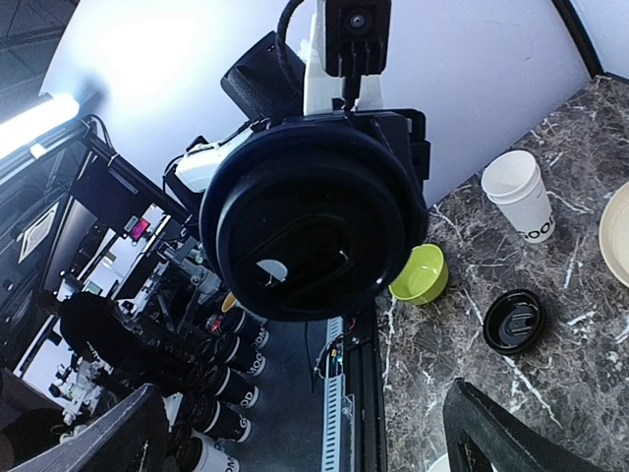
Compute the norm of the vector from the spot at (250, 189) to the lid at (310, 221). [centimeters] -> 2.4 centimetres
distance from camera to the spot at (250, 189) in centimeters? -> 10.9 centimetres
I'd like the distance from the camera to the lid at (310, 221). [centimeters] -> 11.7 centimetres
Find the depth of the spot at (486, 126). [centimeters] -> 65.0 centimetres
What's the camera depth reading for the spot at (498, 113) in centimeters? -> 62.8 centimetres
